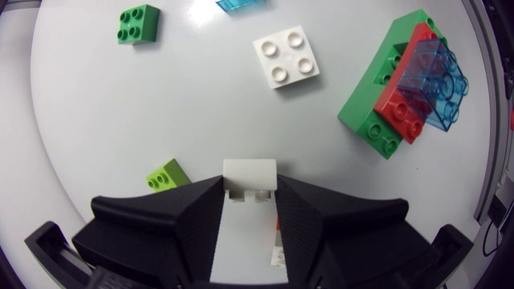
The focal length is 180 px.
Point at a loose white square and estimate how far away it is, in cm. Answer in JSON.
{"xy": [288, 58], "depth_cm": 9.7}
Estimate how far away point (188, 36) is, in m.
0.122
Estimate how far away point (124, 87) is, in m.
0.147
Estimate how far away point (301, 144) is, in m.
0.130
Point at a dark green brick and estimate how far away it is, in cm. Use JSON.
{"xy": [138, 23], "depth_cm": 10.7}
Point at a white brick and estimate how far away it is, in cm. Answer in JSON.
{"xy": [250, 172], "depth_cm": 10.3}
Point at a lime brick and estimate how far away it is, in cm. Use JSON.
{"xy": [169, 172], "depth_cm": 14.4}
